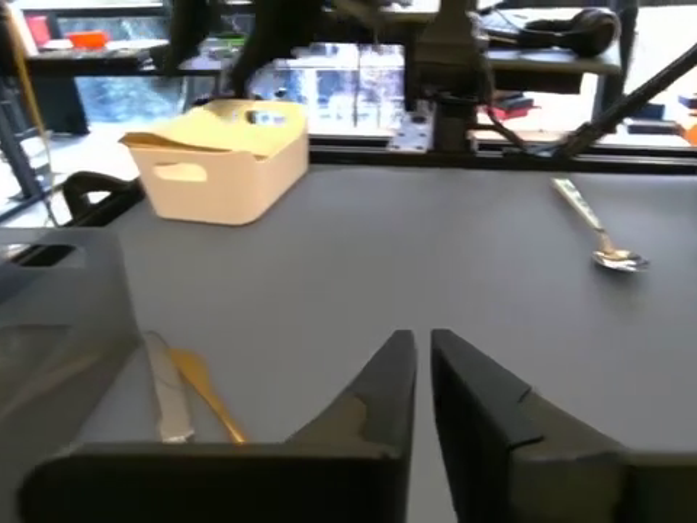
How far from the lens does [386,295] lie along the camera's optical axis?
381mm

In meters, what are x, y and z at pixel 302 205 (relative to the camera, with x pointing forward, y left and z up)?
(0.529, 0.050, 0.062)

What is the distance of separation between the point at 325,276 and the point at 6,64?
209.1 cm

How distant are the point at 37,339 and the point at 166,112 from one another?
3.258 metres

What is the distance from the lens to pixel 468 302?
36.7 cm

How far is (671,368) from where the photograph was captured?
0.968 feet

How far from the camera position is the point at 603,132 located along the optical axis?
562 mm

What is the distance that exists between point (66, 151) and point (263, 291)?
330.7cm

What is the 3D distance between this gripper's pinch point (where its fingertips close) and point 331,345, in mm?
232

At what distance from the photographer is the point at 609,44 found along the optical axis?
0.893 m

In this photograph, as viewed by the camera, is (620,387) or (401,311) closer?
(620,387)

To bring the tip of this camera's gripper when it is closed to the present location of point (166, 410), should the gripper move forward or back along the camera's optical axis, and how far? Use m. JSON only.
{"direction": "forward", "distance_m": 0.184}

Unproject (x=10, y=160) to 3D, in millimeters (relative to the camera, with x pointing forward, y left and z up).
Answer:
(2510, 1735, 519)

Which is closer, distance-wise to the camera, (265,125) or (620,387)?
(620,387)

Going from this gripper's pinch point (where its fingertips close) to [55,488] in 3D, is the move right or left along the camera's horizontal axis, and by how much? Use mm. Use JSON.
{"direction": "left", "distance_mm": 39}

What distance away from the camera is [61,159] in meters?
3.011

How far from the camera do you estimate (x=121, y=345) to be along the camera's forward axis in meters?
0.326

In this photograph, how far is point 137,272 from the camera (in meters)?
0.434

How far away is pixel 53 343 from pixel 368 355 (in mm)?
226

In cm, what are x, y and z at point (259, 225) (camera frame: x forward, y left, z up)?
(49.4, 9.2, 3.7)

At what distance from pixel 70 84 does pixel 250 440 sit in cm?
373.8

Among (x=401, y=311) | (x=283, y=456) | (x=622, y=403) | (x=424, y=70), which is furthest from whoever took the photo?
(x=424, y=70)

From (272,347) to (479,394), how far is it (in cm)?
27.9

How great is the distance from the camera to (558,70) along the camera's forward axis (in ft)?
2.925

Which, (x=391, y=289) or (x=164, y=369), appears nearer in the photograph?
(x=164, y=369)

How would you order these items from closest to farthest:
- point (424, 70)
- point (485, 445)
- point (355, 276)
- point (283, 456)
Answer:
point (283, 456) → point (485, 445) → point (355, 276) → point (424, 70)

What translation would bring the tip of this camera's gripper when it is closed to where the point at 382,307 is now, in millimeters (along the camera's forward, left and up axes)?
(260, -11, -16)
